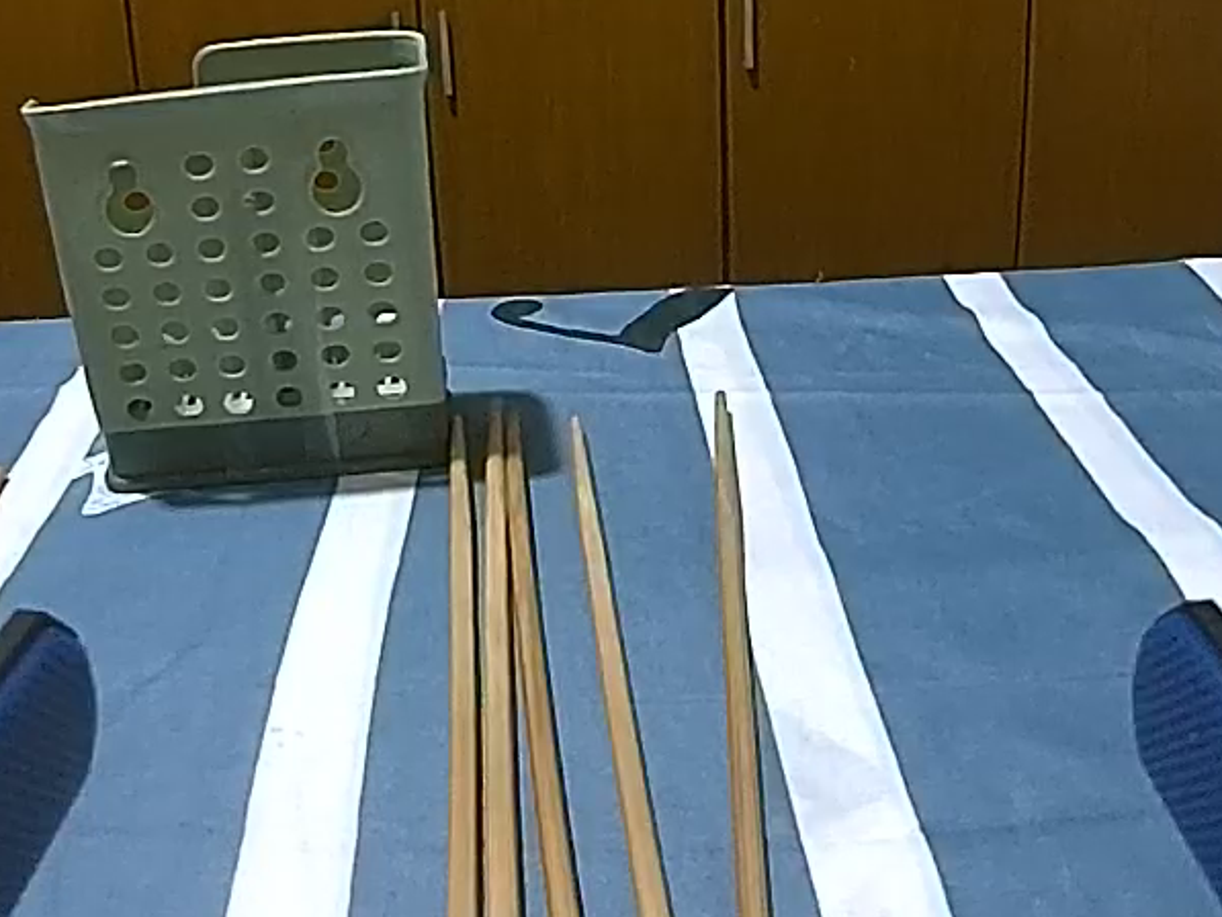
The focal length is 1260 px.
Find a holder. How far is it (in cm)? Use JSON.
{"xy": [263, 273], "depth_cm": 40.9}
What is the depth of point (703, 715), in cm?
31.8
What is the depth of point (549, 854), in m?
0.27
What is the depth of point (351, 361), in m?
0.43
